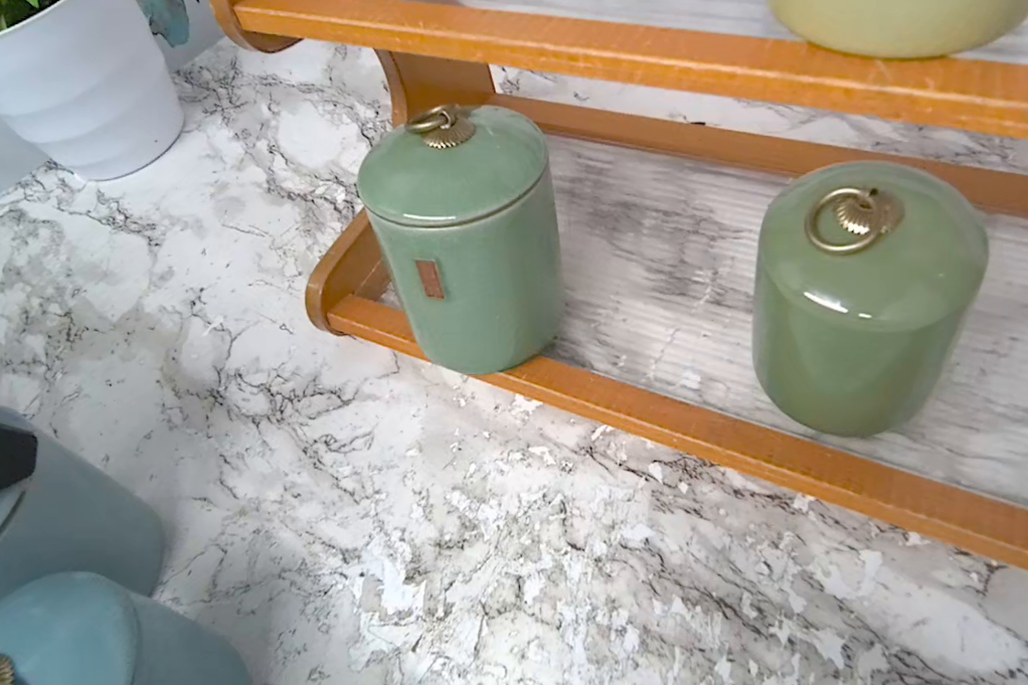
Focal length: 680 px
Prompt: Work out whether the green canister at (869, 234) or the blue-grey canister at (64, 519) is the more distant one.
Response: the blue-grey canister

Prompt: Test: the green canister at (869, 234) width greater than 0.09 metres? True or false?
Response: false

